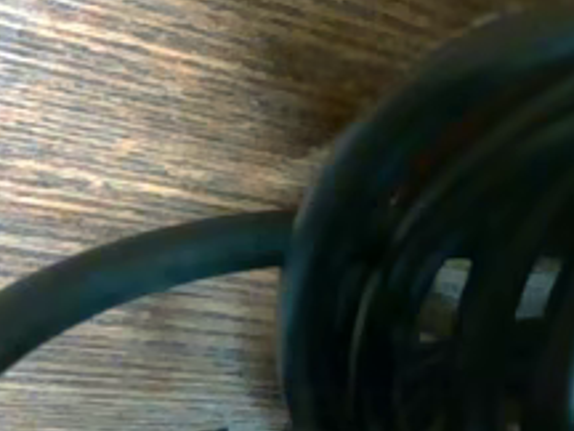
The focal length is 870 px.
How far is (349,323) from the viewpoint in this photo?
0.092 m

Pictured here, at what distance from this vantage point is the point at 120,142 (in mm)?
92

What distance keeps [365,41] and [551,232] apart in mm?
28

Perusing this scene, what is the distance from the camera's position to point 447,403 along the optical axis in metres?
0.092

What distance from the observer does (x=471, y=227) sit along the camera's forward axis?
8.5cm

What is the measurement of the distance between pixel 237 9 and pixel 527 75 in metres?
0.030

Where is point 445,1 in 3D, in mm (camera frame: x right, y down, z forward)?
(17, -23, 91)

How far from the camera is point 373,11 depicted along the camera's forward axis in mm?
90

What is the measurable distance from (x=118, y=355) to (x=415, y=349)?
0.034 m

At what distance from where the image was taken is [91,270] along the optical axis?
88mm

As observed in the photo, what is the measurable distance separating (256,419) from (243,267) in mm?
29

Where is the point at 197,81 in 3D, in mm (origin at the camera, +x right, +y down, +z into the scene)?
(-9, -14, 90)

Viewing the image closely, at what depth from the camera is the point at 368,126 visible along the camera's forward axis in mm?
82

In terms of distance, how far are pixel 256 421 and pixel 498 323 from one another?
39 millimetres

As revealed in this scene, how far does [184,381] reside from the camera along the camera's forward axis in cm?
10.8

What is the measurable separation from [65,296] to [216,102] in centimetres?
2.4

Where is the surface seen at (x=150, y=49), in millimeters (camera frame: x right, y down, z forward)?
(-13, -16, 88)

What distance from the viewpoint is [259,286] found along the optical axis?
0.339 ft
